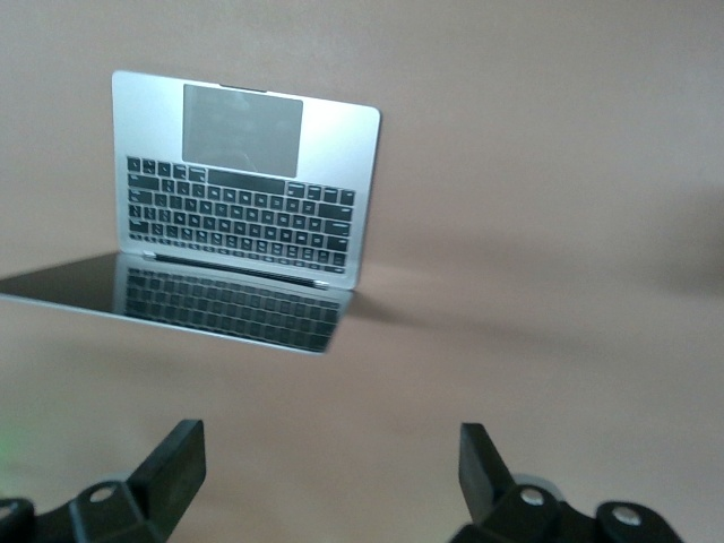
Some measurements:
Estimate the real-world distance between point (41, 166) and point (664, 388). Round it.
approx. 82 cm
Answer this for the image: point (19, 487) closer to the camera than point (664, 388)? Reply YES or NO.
NO
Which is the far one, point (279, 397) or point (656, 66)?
point (279, 397)
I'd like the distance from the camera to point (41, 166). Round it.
approx. 53 cm
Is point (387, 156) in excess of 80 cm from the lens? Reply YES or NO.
NO
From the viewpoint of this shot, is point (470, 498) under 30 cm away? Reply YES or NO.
YES
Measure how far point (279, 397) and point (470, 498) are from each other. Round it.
approx. 50 cm
